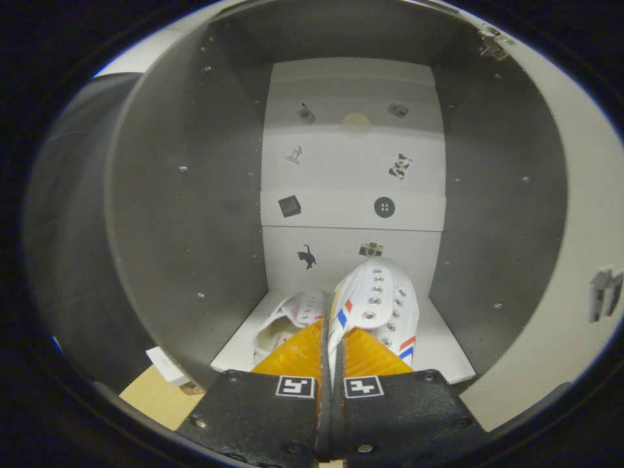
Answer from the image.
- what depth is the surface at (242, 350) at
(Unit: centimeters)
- approx. 26 cm
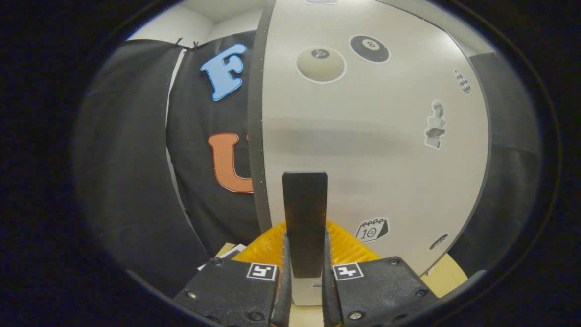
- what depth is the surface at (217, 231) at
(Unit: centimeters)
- approx. 65 cm
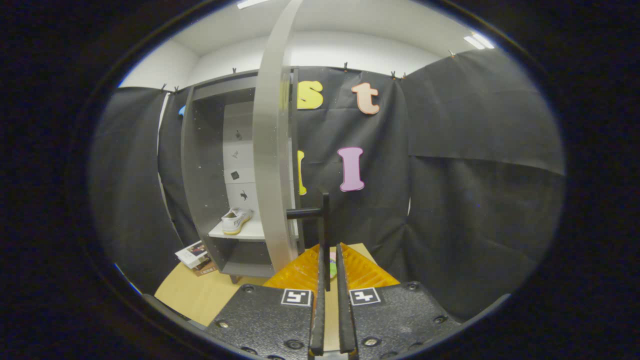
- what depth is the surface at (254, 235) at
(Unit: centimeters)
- approx. 21 cm
